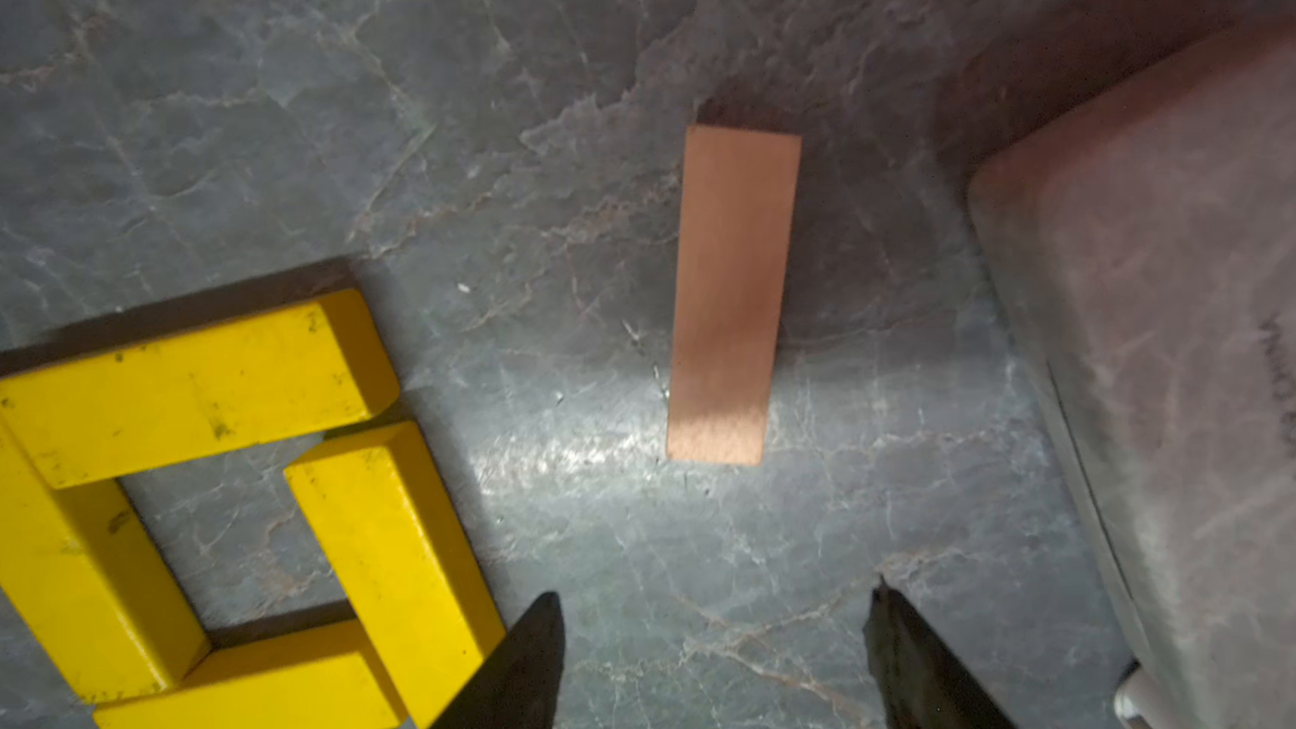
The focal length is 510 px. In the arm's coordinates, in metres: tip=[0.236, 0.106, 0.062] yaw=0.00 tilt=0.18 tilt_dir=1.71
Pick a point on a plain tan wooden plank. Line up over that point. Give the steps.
Plain tan wooden plank: pixel (740, 168)
Where the gripper would land: (722, 466)
Error right in the image ≈ 0.003 m
Error up in the image ≈ 0.077 m
Image right, in the arm's axes = (cos(yaw), sin(yaw)) = (cos(0.00), sin(0.00)) = (1.000, 0.000)
Image up, in the arm's axes = (-sin(yaw), cos(yaw)) = (0.000, 1.000)
Move = error right × image right + error up × image up = 0.003 × (1.000, 0.000) + 0.077 × (0.000, 1.000) = (0.003, 0.077) m
Goal = tip + move = (0.236, 0.106) + (0.003, 0.077) = (0.239, 0.183) m
Distance to move = √(0.003² + 0.077²) = 0.077 m
Already lined up (within 0.02 m)? 0.077 ≥ 0.02, so no
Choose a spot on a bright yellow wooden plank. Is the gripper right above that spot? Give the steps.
Bright yellow wooden plank: pixel (281, 373)
Where the gripper would land: (722, 466)
Error right in the image ≈ -0.109 m
Error up in the image ≈ 0.031 m
Image right, in the arm's axes = (cos(yaw), sin(yaw)) = (cos(0.00), sin(0.00)) = (1.000, 0.000)
Image up, in the arm's axes = (-sin(yaw), cos(yaw)) = (0.000, 1.000)
Move = error right × image right + error up × image up = -0.109 × (1.000, 0.000) + 0.031 × (0.000, 1.000) = (-0.109, 0.031) m
Goal = tip + move = (0.236, 0.106) + (-0.109, 0.031) = (0.127, 0.137) m
Distance to move = √((-0.109)² + 0.031²) = 0.113 m
Lined up (within 0.02 m)? 0.113 ≥ 0.02, so no
